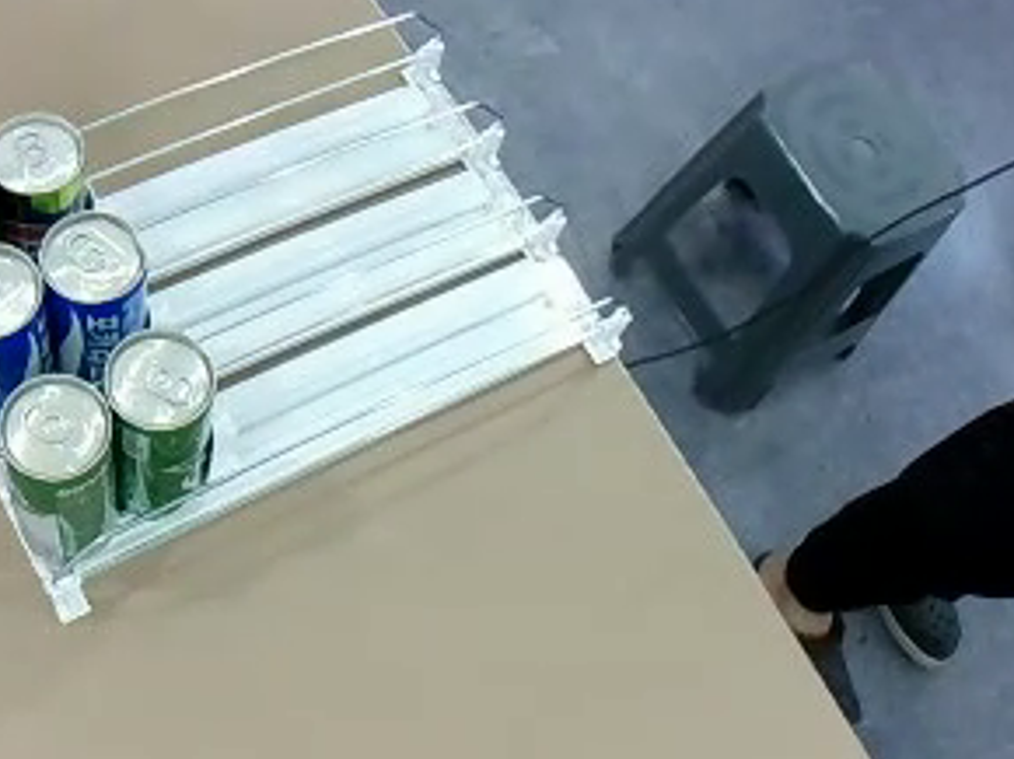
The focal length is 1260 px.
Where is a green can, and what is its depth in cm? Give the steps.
Position in the image: (155, 376)
Endpoints: (117, 421), (208, 421)
Size in the image = 208 − 117 = 91 px
Real size ≈ 4.2 cm
Depth = focal length × real size / size in the image = 1260 × 4.2 / 91 = 58.2 cm
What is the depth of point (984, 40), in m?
2.278
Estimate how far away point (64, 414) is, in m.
0.552
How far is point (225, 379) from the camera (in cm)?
72.2
